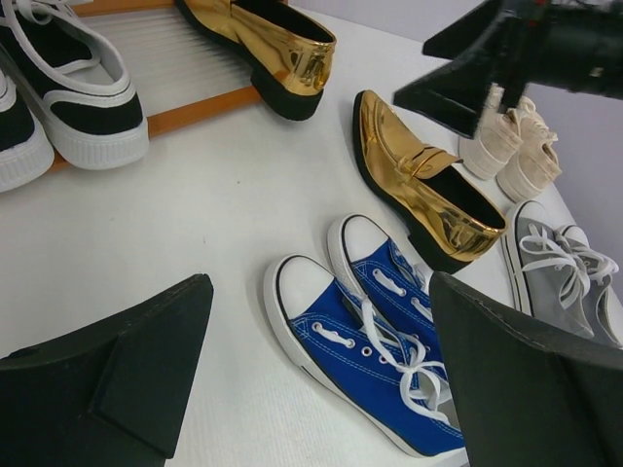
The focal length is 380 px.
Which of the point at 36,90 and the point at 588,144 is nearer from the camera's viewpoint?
the point at 36,90

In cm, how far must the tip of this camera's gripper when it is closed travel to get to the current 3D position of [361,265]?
26.7

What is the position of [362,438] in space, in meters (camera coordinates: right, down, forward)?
(0.045, 0.198, 0.366)

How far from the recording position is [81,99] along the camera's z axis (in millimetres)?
279

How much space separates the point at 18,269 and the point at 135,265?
3.40 inches

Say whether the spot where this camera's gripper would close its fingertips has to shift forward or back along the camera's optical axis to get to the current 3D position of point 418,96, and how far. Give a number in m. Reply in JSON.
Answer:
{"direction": "forward", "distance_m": 0.168}

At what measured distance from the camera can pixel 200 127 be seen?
441mm

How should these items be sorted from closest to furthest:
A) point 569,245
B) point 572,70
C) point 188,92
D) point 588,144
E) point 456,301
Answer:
1. point 456,301
2. point 572,70
3. point 188,92
4. point 569,245
5. point 588,144

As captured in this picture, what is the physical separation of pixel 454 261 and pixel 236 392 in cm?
31.1

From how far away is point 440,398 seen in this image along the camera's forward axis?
1.141 ft

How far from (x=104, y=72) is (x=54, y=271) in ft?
0.560

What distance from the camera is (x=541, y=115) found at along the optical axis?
867 mm

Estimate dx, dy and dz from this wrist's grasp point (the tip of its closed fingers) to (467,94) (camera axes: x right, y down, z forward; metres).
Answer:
(0.118, -0.128, 0.147)

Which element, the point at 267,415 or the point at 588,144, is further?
the point at 588,144

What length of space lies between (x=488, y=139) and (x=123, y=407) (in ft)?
2.206

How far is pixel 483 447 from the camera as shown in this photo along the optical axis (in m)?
0.100

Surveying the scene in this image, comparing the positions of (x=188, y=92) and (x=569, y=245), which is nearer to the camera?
(x=188, y=92)

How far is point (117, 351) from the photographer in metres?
0.083

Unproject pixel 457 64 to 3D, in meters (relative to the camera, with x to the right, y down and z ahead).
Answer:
(0.106, -0.128, 0.285)

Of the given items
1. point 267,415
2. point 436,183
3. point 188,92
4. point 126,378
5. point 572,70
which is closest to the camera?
point 126,378

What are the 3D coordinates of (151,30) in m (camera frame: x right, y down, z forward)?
(-0.203, -0.250, 0.463)

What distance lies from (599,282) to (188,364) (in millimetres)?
628

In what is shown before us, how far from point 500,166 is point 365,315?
44.0 cm

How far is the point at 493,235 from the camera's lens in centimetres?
45.7

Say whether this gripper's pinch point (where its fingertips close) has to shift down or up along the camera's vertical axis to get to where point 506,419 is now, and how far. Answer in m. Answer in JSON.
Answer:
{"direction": "down", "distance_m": 0.024}

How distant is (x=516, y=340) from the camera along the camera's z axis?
8.2 centimetres

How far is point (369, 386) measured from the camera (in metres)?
0.343
